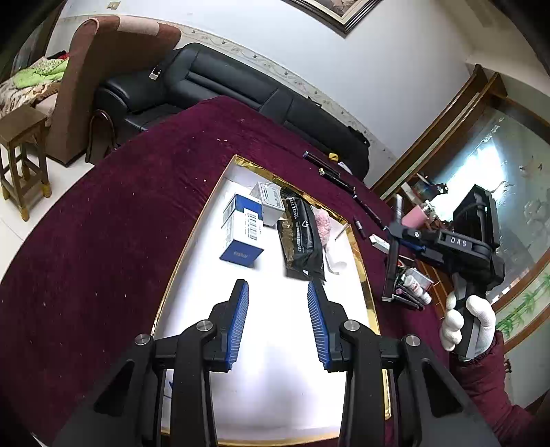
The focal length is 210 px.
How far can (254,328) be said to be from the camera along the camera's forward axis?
0.178 m

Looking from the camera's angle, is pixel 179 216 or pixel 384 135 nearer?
pixel 179 216

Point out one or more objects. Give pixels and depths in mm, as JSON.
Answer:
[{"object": "blue box", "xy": [240, 230], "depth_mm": 201}, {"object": "gold-rimmed white tray", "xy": [353, 249], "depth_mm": 322}]

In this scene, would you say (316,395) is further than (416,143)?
No

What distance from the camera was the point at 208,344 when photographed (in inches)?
2.65

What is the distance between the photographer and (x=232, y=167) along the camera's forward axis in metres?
0.290

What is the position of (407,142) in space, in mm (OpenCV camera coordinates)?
(1307, -898, 1652)

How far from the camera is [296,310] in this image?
0.725 ft

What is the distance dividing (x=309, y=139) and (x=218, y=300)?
155.8cm

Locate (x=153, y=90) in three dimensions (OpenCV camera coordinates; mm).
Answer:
(-744, -867, 901)

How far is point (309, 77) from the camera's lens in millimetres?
1354

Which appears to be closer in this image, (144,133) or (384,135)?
(144,133)

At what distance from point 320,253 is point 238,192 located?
0.467 ft

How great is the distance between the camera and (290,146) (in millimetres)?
580

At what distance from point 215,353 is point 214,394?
0.100m

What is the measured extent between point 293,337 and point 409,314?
0.350 m

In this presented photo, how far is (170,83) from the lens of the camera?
1.032 meters

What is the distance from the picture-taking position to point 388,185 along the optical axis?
1714 millimetres
